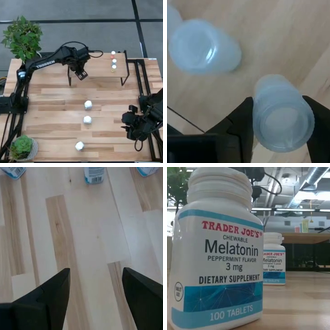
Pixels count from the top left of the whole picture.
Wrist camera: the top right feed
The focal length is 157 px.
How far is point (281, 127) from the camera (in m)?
0.083
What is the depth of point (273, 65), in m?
0.293
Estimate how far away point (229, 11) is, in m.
0.290
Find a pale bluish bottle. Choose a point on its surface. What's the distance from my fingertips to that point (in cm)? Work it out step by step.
Where the fingertips would meet: pixel (276, 104), depth ≈ 11.0 cm
Pale bluish bottle: pixel (281, 115), depth ≈ 8.1 cm
Ahead = object depth - fingertip depth = 8.1 - 11.0 = -2.9 cm
Right of the fingertips ≈ 0.1 cm
Down from the fingertips ≈ 0.1 cm
Distance = sqrt(ahead^2 + right^2 + down^2) = sqrt((-2.9)^2 + 0.1^2 + 0.1^2) = 2.9 cm
